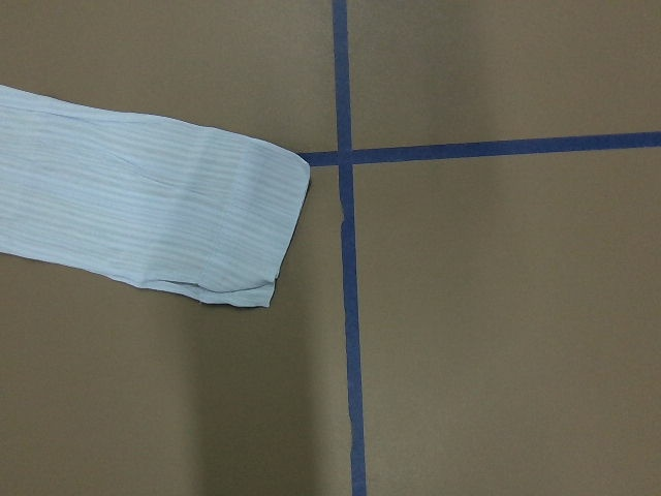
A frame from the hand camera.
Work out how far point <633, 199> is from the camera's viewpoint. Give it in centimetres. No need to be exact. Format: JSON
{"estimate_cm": 32}
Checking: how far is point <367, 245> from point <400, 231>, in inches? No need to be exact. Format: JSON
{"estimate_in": 1}
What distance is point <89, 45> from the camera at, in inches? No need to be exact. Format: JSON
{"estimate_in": 14}
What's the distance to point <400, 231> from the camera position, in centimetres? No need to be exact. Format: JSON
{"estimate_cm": 33}
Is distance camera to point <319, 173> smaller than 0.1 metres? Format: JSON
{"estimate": false}
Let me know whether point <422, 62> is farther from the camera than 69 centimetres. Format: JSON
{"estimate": false}
